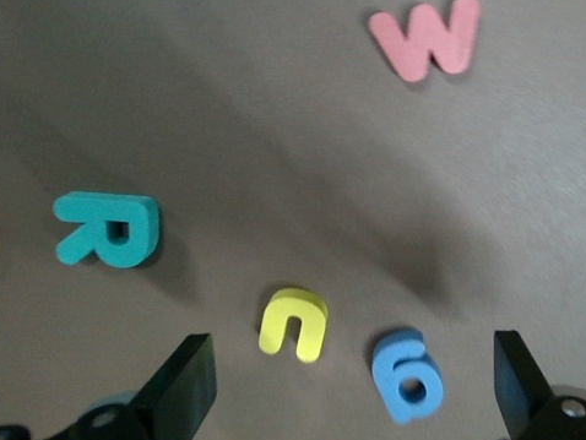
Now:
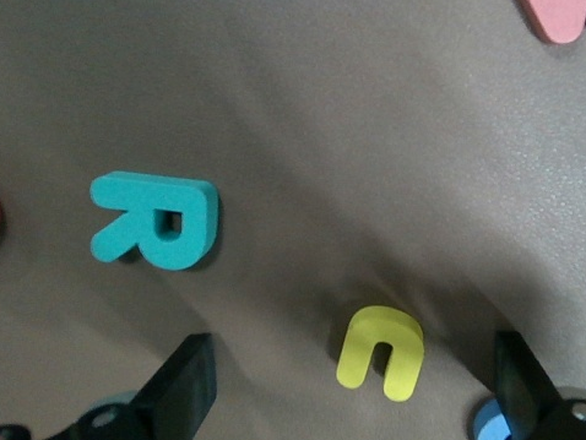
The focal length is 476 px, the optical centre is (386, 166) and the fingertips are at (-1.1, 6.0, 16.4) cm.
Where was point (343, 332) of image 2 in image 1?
[262, 310]
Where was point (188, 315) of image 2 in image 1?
[138, 304]
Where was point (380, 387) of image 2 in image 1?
[294, 351]
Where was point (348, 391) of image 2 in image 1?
[269, 356]
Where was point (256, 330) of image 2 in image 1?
[194, 313]
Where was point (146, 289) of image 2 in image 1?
[103, 286]
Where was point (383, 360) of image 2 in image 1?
[294, 330]
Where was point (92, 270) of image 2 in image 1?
[58, 272]
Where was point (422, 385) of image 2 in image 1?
[326, 346]
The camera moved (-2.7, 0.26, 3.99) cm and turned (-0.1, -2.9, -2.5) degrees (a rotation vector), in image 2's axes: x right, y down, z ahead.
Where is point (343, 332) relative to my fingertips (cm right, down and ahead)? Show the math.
Match in image 1: (262, 310)
Lens distortion: small
Without the rotation = (262, 310) rotated by (0.1, 2.9, 2.5) degrees = (281, 302)
Parallax in x = 281 − 343 = -62 px
Pixels from centre = 281 − 386 = -105 px
Depth = (focal length × move right − pixels from centre × move ahead) ÷ parallax = (476 × (-2.7) − (-105) × 3.99) ÷ (-62) = (-1285.2 − (-418.95)) ÷ (-62) = -866.25 ÷ (-62) = 14.0 cm
Right of the camera = (x − centre x) × depth ÷ focal length = (343 − 386) × 14.0 ÷ 476 = -1.3 cm
Down from the camera = (y − centre y) × depth ÷ focal length = (332 − 166) × 14.0 ÷ 476 = 4.9 cm
From the fingertips = (right, down, depth) − fingertips = (-1.3, 4.9, 14.0) − (-1.1, 6.0, 16.4) = (-0.2, -1.1, -2.4) cm
Between the fingers? maybe
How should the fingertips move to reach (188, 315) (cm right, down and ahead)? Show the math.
Match in image 1: (138, 304)
Lens distortion: small
Without the rotation = (138, 304) rotated by (0.1, 2.9, 2.5) degrees = (162, 290)
Parallax in x = 162 − 188 = -26 px
Pixels from centre = 162 − 386 = -224 px
Depth = (focal length × move right − pixels from centre × move ahead) ÷ parallax = (476 × (-2.7) − (-224) × 3.99) ÷ (-26) = (-1285.2 − (-893.76)) ÷ (-26) = -391.44 ÷ (-26) = 15.1 cm
Right of the camera = (x − centre x) × depth ÷ focal length = (188 − 386) × 15.1 ÷ 476 = -6.3 cm
Down from the camera = (y − centre y) × depth ÷ focal length = (315 − 166) × 15.1 ÷ 476 = 4.7 cm
From the fingertips = (right, down, depth) − fingertips = (-6.3, 4.7, 15.1) − (-1.1, 6.0, 16.4) = (-5.2, -1.3, -1.3) cm
Between the fingers? no
